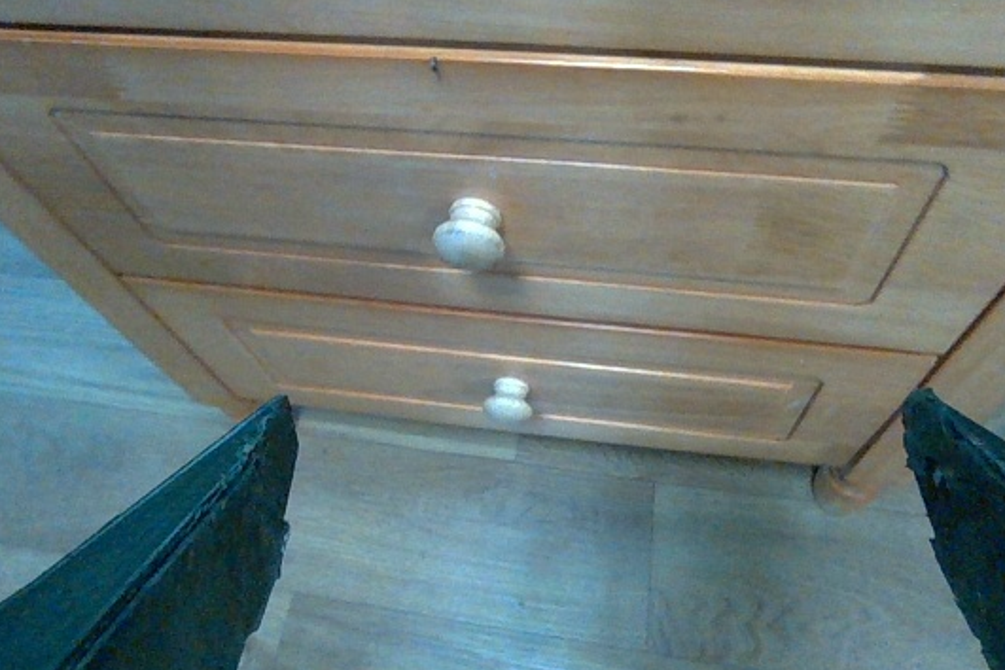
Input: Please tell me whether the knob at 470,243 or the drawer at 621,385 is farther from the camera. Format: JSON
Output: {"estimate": "drawer"}
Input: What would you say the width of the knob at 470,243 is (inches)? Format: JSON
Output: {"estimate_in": 0.9}
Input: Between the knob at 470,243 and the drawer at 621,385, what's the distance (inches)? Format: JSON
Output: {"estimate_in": 6.1}
